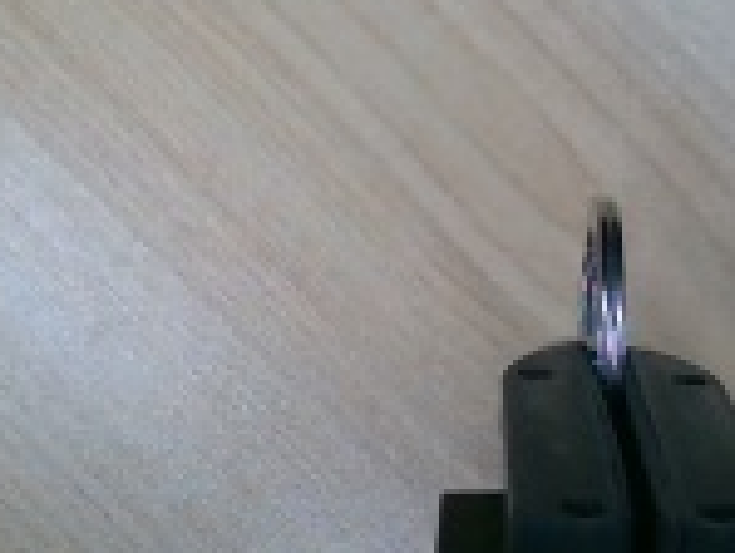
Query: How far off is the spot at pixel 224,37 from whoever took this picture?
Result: 15.1 centimetres.
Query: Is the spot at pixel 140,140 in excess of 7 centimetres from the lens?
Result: Yes.
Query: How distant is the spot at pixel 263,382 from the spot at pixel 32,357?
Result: 3.2 centimetres.
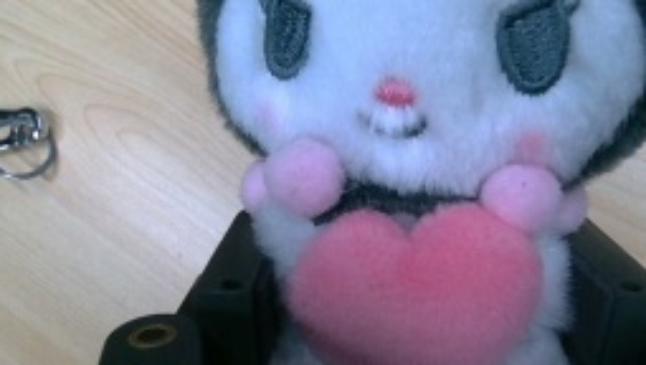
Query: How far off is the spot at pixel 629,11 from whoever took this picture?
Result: 6.5 centimetres.
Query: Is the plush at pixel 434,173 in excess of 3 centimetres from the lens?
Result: Yes.
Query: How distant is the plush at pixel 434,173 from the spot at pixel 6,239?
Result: 27.3 centimetres.
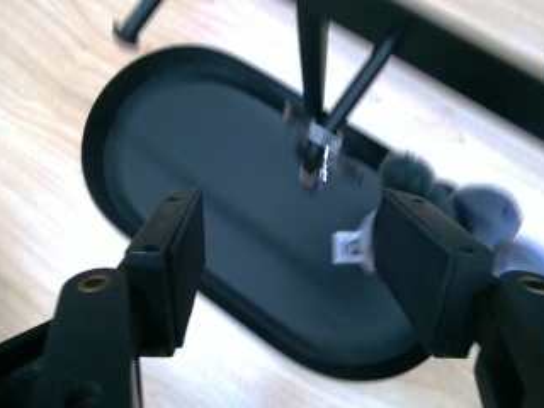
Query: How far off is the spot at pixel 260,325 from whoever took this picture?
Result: 27.3 centimetres.
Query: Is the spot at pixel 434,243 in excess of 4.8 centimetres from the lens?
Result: Yes.
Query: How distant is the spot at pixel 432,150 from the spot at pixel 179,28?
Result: 22.6 centimetres.
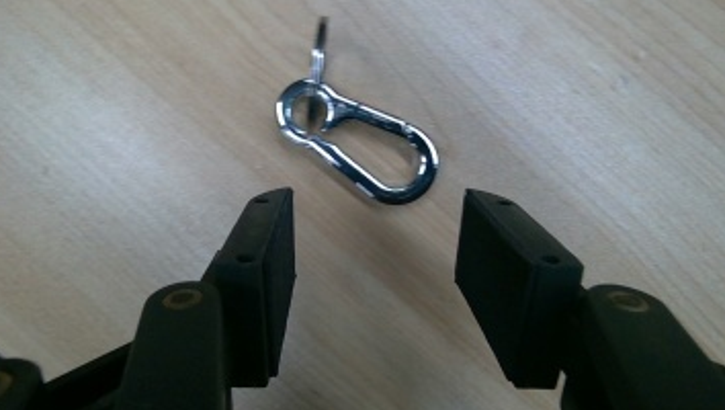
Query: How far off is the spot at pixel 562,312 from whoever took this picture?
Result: 7.3 centimetres.
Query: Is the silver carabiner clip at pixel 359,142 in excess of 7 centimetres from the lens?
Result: Yes.
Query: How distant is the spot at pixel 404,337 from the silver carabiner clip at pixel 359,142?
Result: 5.8 centimetres.
